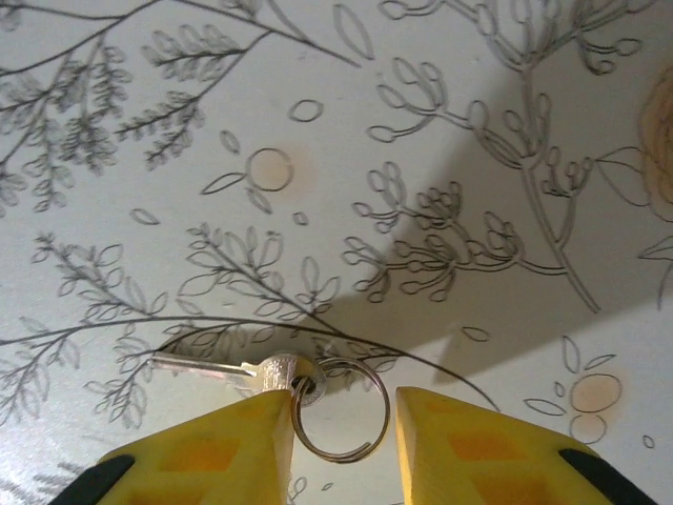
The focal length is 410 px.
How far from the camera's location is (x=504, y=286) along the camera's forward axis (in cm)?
9.2

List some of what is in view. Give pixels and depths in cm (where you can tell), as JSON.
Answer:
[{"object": "wire ring", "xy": [343, 409]}, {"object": "bench", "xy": [473, 158], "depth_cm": 8.5}, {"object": "key", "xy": [210, 368], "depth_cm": 9.4}]

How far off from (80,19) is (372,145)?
2.37 inches

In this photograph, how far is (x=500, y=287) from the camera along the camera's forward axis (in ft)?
0.303

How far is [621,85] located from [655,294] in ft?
0.157

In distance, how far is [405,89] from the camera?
0.082 m

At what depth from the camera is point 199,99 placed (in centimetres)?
8.0

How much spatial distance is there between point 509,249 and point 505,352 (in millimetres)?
25

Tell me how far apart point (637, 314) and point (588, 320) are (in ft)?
0.039

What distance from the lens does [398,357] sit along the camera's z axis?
95 mm

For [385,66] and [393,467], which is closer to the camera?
[385,66]

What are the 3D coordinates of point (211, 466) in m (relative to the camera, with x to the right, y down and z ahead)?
(-0.022, 0.037, 0.071)

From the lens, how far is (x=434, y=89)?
8.2cm

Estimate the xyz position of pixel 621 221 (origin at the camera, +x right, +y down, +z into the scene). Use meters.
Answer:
(0.063, -0.007, 0.090)

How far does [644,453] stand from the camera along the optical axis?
0.105 metres

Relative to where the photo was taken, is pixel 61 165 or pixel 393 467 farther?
pixel 393 467

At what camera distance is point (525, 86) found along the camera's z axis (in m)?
0.083
